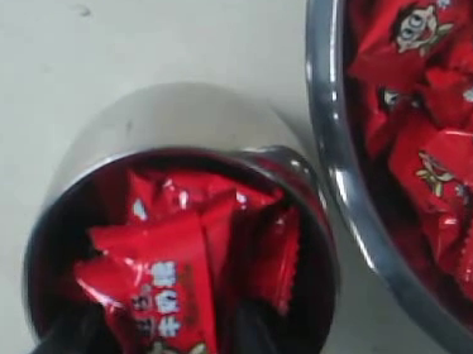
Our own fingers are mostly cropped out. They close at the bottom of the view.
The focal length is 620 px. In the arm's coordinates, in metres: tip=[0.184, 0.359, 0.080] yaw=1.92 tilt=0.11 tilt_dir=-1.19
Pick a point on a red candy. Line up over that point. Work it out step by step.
Red candy: pixel (166, 312)
Spot straight below the gripper: (171, 343)
Error right in the picture ~ -0.001 m
Error up in the picture ~ 0.006 m
Picture right, in the arm's axes = (cos(yaw), sin(yaw)) = (cos(1.92), sin(1.92)) = (-0.342, 0.940)
Picture up, in the arm's axes = (-sin(yaw), cos(yaw)) = (-0.940, -0.342)
Move = error right * picture right + error up * picture up = -0.001 * (-0.342, 0.940) + 0.006 * (-0.940, -0.342) = (-0.005, -0.003) m
New position = tip + move = (0.184, 0.359) + (-0.005, -0.003) = (0.179, 0.356) m
Distance to move = sqrt((-0.005)**2 + (-0.003)**2) = 0.006 m
Lined up already (within 0.02 m)? 0.006 < 0.02, so yes
